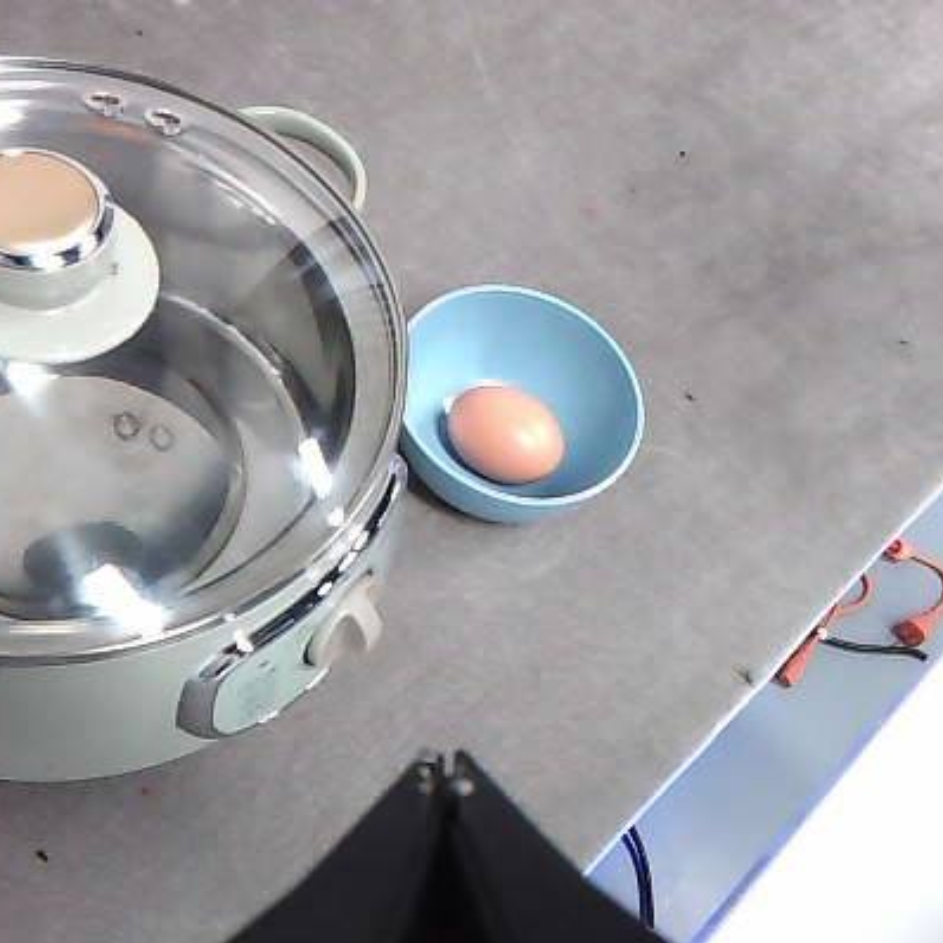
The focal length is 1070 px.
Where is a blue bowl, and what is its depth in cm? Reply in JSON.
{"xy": [491, 332], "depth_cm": 51.9}
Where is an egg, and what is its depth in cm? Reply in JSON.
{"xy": [503, 427], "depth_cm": 49.3}
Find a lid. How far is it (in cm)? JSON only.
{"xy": [39, 349], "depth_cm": 31.0}
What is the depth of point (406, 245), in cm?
58.1
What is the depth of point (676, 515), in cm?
53.8
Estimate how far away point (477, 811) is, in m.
0.111
